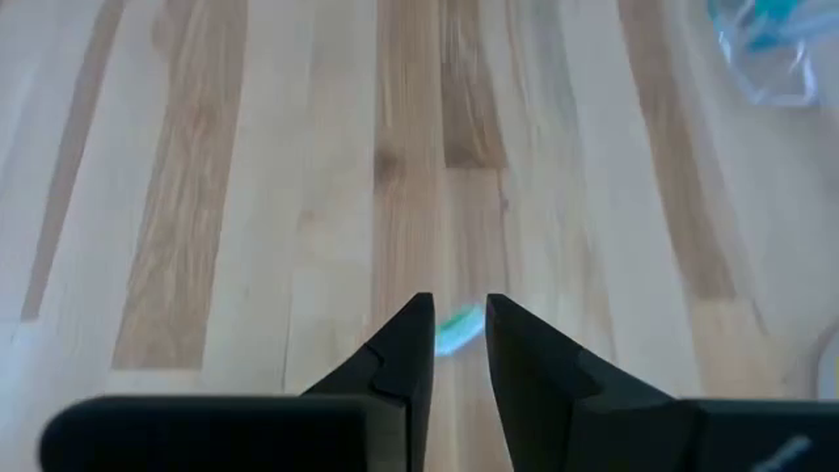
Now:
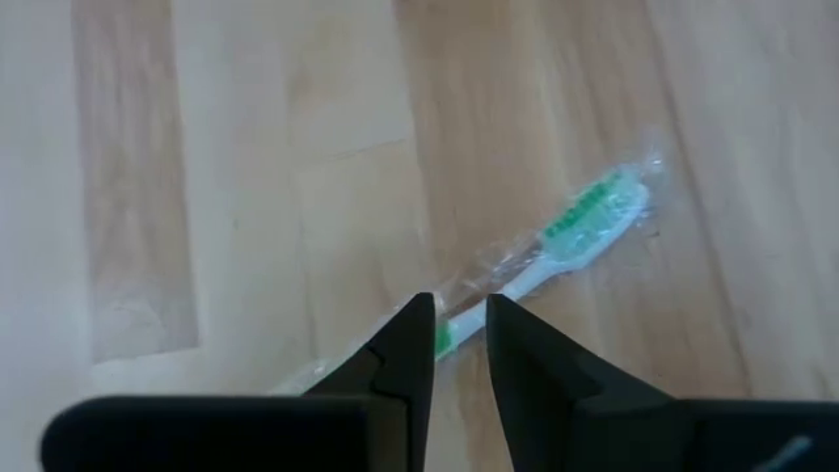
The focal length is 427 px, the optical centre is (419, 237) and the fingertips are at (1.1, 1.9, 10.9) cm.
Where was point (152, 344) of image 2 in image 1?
[164, 362]
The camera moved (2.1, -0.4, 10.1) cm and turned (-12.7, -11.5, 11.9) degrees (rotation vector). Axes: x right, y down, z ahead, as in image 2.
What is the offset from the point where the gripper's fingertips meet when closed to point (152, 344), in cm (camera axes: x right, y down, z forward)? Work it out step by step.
Same point in image 1: (164, 362)
Lens distortion: small
With the camera's turn undone = (164, 362) rotated by (12.7, 11.5, -11.9) degrees = (295, 293)
Shift in x = 295 - 152 = 143 px
Pixels from centre = 295 - 419 = -124 px
Depth = (focal length * move right - pixels from centre * move ahead) / shift = (427 * 2.1 - (-124) * 10.1) / 143 = (896.7 - (-1252.4)) / 143 = 2149.1 / 143 = 15.0 cm
Right of the camera = (x - centre x) * depth / focal length = (152 - 419) * 15.0 / 427 = -9.4 cm
Down from the camera = (y - centre y) * depth / focal length = (344 - 237) * 15.0 / 427 = 3.8 cm
From the fingertips = (right, down, depth) - fingertips = (-9.4, 3.8, 15.0) - (1.1, 1.9, 10.9) = (-10.5, 1.9, 4.1) cm
Would the fingertips close on that exact spot? no
